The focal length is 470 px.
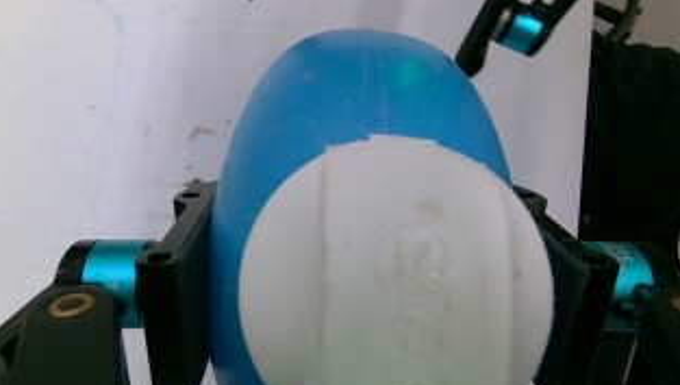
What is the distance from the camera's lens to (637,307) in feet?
0.26

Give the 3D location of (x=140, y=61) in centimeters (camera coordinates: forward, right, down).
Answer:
(29.8, -12.9, -8.4)

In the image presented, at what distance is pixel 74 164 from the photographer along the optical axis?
290 millimetres

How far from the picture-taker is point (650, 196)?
0.42m

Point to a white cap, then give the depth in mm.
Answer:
(396, 305), 54 mm

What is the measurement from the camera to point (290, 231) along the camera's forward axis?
62 millimetres

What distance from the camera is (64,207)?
0.940 ft

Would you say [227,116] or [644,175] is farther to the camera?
[644,175]

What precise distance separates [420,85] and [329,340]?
0.05 m

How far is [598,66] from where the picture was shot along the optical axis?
16.98 inches

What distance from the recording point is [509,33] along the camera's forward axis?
0.533ft

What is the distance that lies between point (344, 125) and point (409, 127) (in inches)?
0.42

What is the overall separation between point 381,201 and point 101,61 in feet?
0.98

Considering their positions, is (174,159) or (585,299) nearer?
(585,299)

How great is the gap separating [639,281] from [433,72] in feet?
0.17

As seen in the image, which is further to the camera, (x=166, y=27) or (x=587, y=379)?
(x=166, y=27)

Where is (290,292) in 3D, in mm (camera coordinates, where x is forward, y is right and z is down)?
(60, -6, 13)

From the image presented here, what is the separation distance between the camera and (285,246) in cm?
6.2
